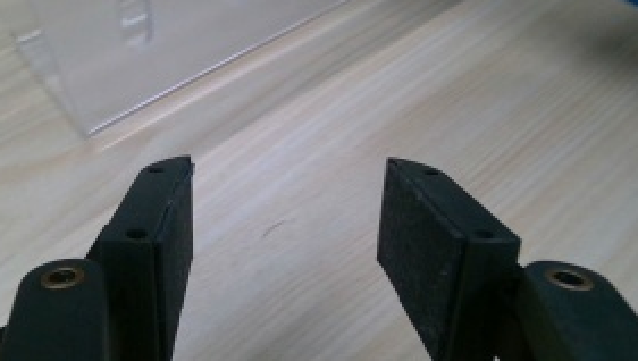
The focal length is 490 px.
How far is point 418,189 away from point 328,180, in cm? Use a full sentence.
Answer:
The segment joining point 418,189 and point 328,180 has a length of 9.1 cm.
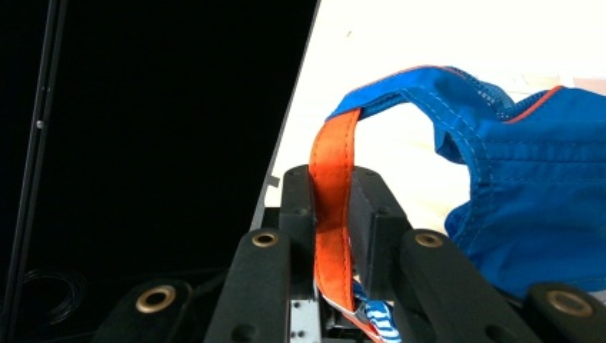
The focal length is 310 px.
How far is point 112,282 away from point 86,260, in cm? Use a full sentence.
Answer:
The segment joining point 112,282 and point 86,260 has a length of 15.6 cm.
